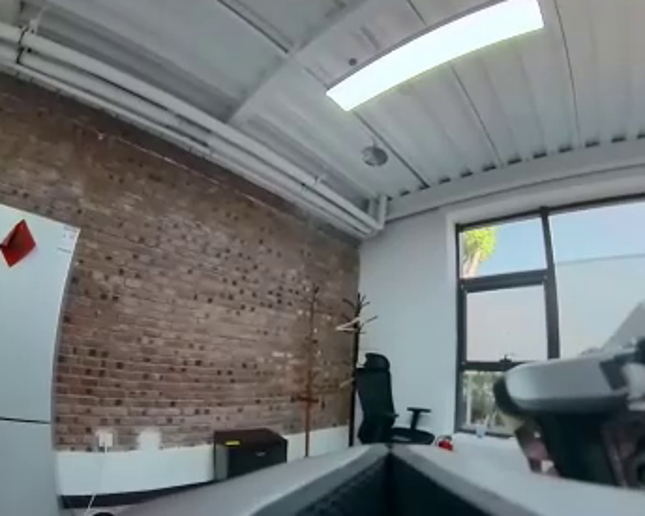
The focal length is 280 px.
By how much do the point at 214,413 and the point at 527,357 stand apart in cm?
260.3

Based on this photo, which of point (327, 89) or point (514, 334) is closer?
point (327, 89)

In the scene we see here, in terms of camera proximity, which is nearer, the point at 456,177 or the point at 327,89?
the point at 327,89

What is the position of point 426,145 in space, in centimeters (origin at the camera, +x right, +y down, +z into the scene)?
(85.3, -99.5, 228.3)

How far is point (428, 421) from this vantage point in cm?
214.5

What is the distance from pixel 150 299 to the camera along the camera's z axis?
5.917ft

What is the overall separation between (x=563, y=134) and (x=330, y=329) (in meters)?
2.789

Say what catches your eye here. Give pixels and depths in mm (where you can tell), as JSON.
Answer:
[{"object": "long light strips", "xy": [434, 47], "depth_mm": 1171}, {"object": "tall white cabinet", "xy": [6, 372]}]

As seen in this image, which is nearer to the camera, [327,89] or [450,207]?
[327,89]

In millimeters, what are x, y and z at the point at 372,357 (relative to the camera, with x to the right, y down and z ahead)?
(426, 883, 2369)

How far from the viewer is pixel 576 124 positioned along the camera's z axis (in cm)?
158.3

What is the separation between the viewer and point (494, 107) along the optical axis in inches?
68.82

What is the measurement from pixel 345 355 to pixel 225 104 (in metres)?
2.569

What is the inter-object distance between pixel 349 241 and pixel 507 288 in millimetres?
1797

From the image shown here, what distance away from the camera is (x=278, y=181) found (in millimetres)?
2384

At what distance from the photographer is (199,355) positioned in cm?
193.1

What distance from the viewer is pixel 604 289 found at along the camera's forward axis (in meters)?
1.606

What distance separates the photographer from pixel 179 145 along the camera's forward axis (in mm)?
2113
